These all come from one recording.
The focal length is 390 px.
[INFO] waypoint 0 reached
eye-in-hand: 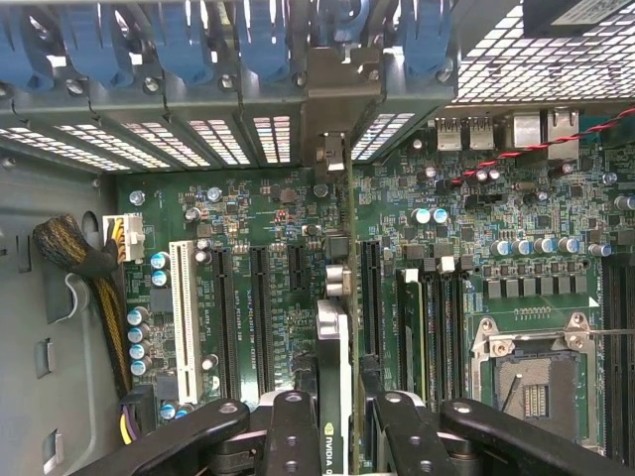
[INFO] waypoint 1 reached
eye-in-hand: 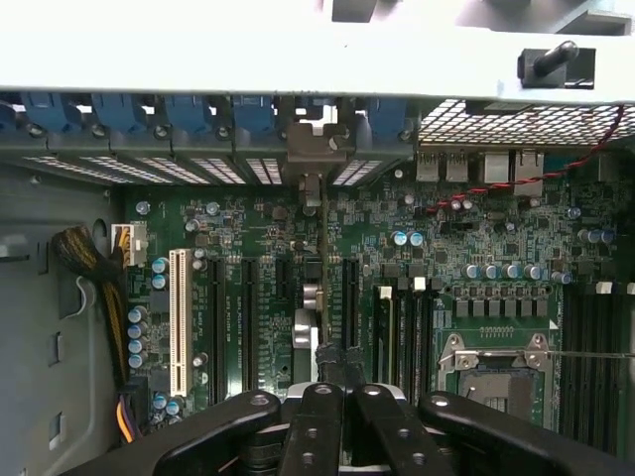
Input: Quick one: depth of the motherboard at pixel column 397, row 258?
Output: roughly 245 mm
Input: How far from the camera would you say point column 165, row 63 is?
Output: roughly 89 mm
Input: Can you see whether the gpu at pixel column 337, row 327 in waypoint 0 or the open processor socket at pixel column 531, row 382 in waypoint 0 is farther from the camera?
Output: the open processor socket
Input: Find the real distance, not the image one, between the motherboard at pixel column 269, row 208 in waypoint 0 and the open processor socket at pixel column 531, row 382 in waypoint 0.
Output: roughly 183 mm
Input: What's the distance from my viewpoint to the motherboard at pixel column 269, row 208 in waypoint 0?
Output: roughly 218 mm
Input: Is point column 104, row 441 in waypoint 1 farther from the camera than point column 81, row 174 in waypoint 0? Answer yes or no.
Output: yes
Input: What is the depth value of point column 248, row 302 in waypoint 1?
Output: roughly 239 mm
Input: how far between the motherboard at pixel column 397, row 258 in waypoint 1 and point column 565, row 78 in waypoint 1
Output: roughly 158 mm
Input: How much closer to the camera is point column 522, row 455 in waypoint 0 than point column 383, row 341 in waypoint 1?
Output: 147 mm
